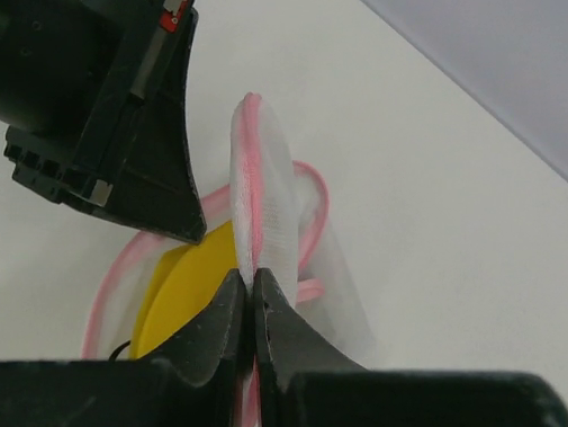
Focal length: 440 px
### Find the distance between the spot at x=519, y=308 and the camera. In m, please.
Depth: 0.436 m.

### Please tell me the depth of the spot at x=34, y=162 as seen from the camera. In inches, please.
7.3 in, roughly.

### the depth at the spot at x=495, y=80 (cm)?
I'd say 55.3 cm.

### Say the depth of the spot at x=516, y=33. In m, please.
Approximately 0.507 m.

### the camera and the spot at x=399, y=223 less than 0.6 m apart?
Yes

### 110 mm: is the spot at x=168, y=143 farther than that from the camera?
Yes

